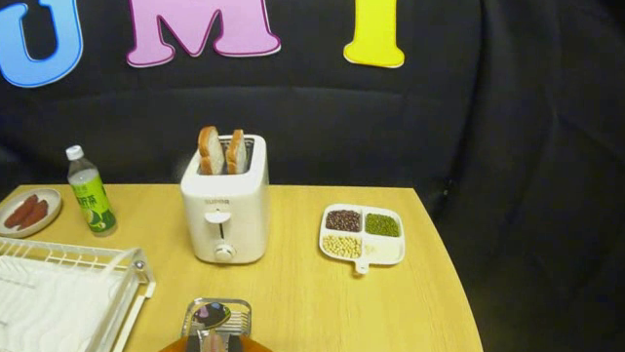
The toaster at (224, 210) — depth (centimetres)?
I'd estimate 42.4 cm.
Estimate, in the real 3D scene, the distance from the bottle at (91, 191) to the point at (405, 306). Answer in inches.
About 22.2 in, straight-line.
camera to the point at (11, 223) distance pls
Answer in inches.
It's roughly 18.7 in from the lens.
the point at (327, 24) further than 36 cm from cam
Yes
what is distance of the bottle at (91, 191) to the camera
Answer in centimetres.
The bottle at (91, 191) sits about 46.4 cm away.
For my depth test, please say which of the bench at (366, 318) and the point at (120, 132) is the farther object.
The point at (120, 132) is farther.
